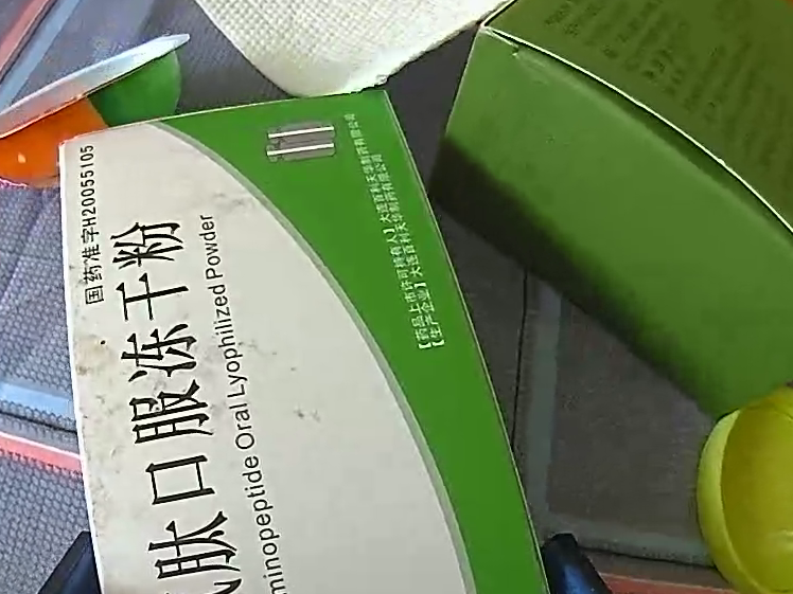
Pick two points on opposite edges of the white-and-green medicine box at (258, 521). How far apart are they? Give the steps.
True size: about 6.7 cm
Endpoints: (94, 558), (514, 464)
Apparent size = sqrt((514 - 94)^2 + (558 - 464)^2) = 430 px
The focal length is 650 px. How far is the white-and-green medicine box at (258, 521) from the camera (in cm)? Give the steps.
Depth = focal length * true size / apparent size = 650 * 6.7 / 430 = 10.1 cm
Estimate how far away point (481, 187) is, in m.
0.142
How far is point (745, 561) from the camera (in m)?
0.128
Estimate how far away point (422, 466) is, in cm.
9.8
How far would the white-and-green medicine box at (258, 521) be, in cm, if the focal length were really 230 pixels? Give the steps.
Depth = focal length * true size / apparent size = 230 * 6.7 / 430 = 3.6 cm
